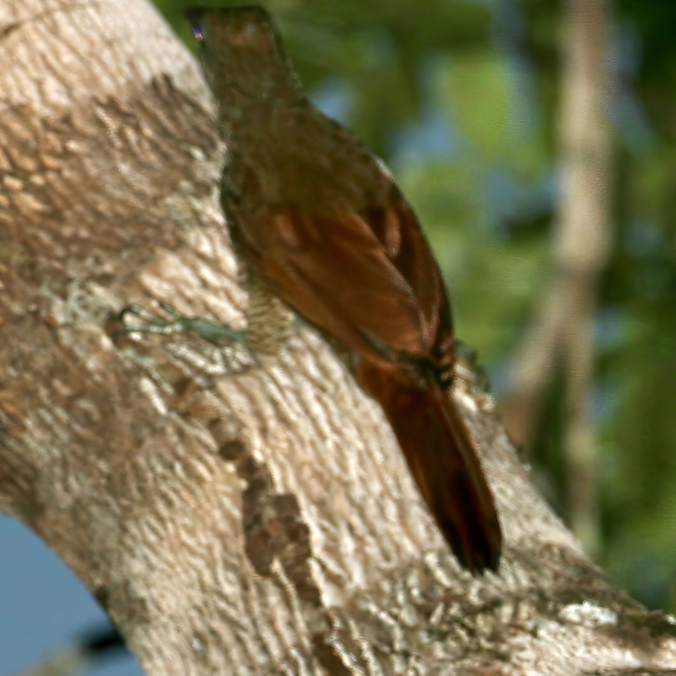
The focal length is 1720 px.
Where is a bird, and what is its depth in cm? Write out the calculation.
Position in the image: (343, 264)
Edges: (207, 11), (494, 569)
Apparent span = √((494 − 207)² + (569 − 11)²) = 627 px
Physical span ≈ 21.0 cm
Distance from the camera = focal length × physical span / apparent span = 1720 × 21.0 / 627 = 57.6 cm
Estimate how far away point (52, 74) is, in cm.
58.1
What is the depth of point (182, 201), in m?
0.573
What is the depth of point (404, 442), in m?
0.541
